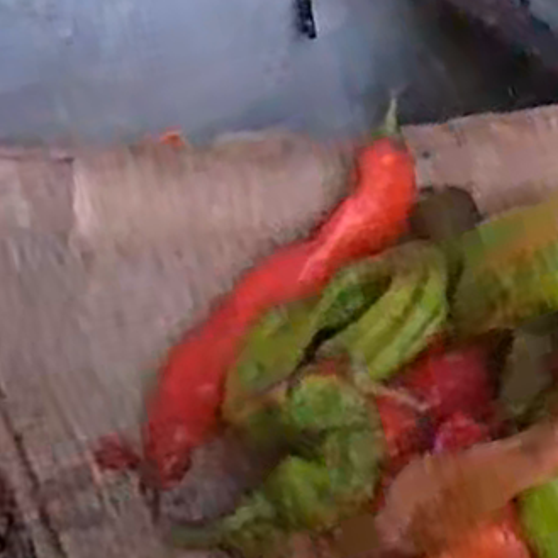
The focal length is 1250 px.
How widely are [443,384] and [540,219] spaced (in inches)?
4.30

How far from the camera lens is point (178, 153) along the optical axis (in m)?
0.478

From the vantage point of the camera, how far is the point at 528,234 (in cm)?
37.1

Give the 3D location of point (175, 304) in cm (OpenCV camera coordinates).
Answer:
(-3.9, 0.9, 47.9)

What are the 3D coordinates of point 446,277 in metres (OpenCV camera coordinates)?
(0.052, 0.000, 0.389)

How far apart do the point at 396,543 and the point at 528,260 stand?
0.097 metres

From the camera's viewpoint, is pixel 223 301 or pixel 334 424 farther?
pixel 223 301

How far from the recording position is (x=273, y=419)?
38.6cm

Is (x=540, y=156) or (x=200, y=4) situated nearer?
(x=540, y=156)

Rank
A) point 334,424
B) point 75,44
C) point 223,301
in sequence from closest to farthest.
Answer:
point 334,424 → point 223,301 → point 75,44

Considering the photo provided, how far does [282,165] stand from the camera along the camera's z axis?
0.484m

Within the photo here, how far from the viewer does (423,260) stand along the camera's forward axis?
0.403m

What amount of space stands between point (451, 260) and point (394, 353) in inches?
1.41

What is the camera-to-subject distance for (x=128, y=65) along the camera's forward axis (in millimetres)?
934

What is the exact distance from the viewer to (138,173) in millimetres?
478

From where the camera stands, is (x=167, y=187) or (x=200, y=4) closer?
(x=167, y=187)

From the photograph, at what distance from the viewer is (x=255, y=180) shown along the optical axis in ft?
1.581

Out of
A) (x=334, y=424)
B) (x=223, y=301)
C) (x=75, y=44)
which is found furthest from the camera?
(x=75, y=44)

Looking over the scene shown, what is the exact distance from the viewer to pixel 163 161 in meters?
0.479

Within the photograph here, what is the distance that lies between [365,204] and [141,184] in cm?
8.5

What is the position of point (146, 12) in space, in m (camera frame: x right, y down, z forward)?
(-0.098, -0.197, 0.926)

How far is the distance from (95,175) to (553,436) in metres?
0.201

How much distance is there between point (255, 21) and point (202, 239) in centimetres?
51.4
